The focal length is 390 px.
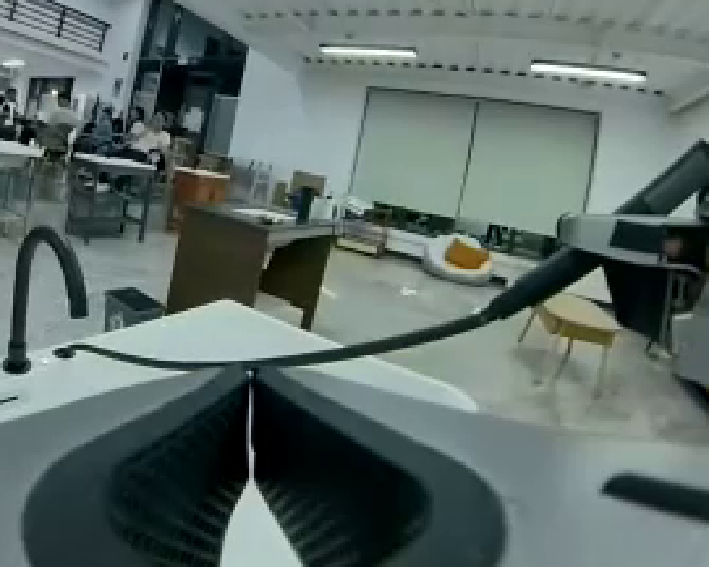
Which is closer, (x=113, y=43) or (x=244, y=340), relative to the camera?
(x=244, y=340)

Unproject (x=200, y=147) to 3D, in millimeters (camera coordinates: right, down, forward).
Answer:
(-2022, -1775, 4753)

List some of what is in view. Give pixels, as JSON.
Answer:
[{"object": "hose", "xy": [393, 346]}]

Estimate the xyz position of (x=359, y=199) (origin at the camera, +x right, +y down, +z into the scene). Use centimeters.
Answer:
(9.4, -112.9, 541.6)

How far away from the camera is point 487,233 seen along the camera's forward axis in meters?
5.508

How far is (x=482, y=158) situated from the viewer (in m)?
5.121

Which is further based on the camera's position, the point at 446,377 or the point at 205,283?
the point at 446,377

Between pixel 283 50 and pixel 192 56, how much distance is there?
1.299 meters

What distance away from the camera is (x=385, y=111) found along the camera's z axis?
16.498 feet

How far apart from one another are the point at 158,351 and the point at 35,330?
140.3 cm

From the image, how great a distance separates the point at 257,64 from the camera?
5.071 m

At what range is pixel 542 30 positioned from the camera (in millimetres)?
3398

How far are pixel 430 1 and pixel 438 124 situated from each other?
70.46 inches

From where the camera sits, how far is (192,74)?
4.446 meters

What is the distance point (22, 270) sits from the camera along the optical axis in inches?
19.52

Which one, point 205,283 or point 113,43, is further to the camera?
point 113,43

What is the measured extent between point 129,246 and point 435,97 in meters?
4.175

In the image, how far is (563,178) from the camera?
5.036m
